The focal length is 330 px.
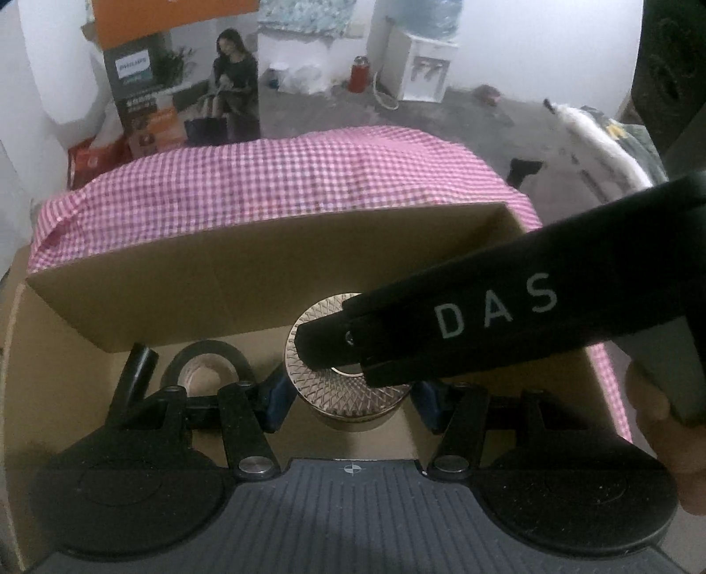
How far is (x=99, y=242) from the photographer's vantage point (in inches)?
10.36

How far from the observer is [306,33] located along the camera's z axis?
118.4 cm

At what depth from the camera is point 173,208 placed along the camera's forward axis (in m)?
0.292

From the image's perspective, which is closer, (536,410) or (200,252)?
(536,410)

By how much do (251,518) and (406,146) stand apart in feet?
1.371

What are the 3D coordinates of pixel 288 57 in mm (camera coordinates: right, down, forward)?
(-321, -1112, 1269)

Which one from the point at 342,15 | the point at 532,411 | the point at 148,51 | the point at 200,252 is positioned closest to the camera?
the point at 532,411

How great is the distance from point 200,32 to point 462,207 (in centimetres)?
88.7

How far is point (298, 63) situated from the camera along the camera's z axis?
1.312 m

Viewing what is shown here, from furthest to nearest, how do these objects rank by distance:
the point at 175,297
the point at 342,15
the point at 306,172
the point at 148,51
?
the point at 342,15 → the point at 148,51 → the point at 306,172 → the point at 175,297

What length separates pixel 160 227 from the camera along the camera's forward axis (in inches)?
11.30

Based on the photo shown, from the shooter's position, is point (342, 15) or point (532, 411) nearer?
point (532, 411)

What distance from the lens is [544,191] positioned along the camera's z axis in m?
0.605

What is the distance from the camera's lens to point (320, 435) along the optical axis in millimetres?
213

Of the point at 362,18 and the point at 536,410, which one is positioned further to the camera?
the point at 362,18

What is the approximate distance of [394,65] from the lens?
4.284 feet

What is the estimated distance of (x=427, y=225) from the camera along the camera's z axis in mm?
195

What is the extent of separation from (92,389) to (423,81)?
1664mm

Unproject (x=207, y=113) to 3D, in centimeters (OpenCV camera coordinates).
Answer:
(-44.6, -53.8, 82.4)

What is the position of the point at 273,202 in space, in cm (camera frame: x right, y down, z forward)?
(-8.2, -9.0, 31.7)

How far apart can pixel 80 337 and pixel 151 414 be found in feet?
0.546

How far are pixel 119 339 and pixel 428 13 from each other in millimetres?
1596

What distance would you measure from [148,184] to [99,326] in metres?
0.169
